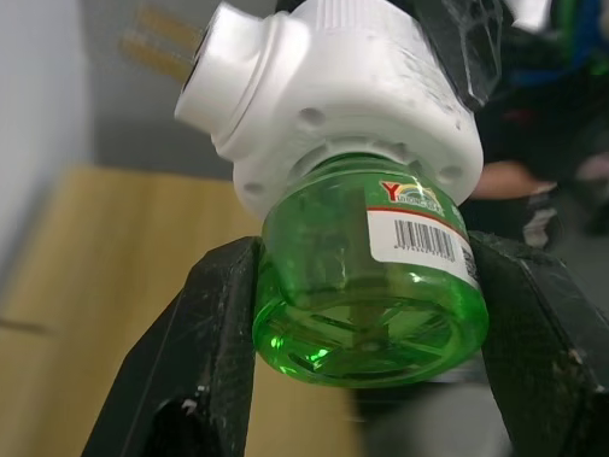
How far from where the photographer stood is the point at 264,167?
100 mm

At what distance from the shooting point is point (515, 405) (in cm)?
7.3

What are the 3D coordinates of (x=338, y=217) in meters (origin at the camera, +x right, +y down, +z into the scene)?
(0.006, -0.002, 0.079)

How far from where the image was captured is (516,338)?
0.237 ft

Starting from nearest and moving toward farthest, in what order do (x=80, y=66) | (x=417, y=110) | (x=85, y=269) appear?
1. (x=417, y=110)
2. (x=85, y=269)
3. (x=80, y=66)

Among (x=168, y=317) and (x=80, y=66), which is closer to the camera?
(x=168, y=317)

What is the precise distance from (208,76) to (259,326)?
0.05 meters

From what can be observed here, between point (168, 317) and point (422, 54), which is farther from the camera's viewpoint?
point (422, 54)

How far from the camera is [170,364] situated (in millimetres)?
63

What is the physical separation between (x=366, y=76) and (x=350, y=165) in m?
0.02

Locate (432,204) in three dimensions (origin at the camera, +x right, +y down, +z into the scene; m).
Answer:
(0.022, -0.004, 0.082)

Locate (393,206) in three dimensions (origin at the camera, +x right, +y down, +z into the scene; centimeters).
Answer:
(1.5, -0.4, 7.8)

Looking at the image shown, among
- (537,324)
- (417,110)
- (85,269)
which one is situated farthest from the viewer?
(85,269)

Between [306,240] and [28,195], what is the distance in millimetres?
421

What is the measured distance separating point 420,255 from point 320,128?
33mm

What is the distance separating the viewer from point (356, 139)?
3.67 inches

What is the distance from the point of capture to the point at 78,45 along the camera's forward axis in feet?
1.82

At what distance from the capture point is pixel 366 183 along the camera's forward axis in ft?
0.27

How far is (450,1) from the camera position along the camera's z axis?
4.24 inches

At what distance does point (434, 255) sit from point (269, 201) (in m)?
0.04

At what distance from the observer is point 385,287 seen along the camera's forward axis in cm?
7.2

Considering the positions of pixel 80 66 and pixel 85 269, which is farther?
pixel 80 66

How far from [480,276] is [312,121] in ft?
0.14
